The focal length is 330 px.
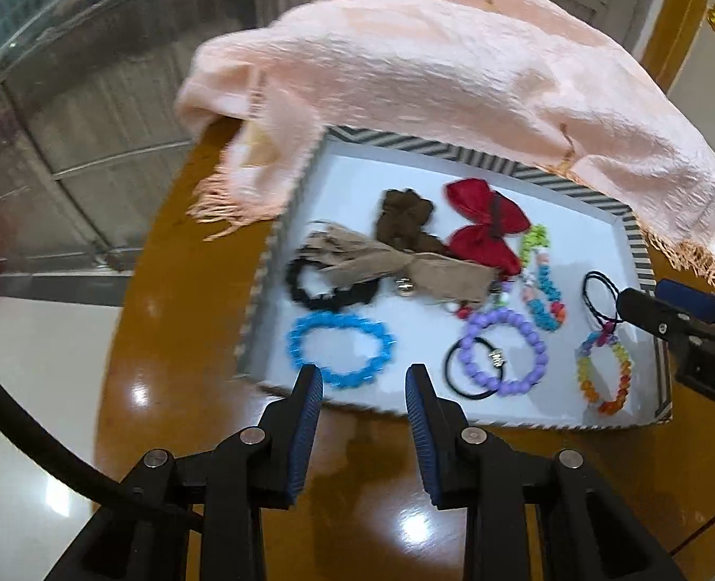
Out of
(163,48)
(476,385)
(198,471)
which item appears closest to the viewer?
(198,471)

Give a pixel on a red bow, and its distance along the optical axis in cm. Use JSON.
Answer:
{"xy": [486, 223], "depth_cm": 25.3}

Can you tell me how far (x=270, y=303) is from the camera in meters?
0.217

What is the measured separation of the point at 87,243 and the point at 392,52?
1.380 meters

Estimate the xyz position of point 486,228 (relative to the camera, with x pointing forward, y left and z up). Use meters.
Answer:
(0.237, -0.100, 0.048)

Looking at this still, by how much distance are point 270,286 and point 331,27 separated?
24.2cm

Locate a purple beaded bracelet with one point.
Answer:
[507, 351]

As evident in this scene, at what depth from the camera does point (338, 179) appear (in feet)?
0.932

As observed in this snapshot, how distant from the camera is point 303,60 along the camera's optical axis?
0.248m

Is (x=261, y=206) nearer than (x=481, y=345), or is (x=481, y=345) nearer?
(x=481, y=345)

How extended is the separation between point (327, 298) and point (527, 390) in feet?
0.511

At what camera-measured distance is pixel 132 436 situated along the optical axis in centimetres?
18.3

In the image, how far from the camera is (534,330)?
220 millimetres

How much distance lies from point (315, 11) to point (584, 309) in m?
0.427

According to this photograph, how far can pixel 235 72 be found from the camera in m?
0.226

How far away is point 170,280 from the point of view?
0.799ft

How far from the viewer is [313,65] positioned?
9.89 inches

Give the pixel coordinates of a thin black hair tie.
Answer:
(459, 378)

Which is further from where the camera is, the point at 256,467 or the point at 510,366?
the point at 510,366

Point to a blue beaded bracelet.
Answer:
[339, 351]

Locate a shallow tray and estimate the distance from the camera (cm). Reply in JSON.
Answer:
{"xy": [640, 253], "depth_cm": 23.2}

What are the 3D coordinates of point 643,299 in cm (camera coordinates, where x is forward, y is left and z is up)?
(12.7, -15.4, -0.5)

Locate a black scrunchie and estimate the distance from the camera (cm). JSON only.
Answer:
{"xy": [307, 287], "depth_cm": 23.5}
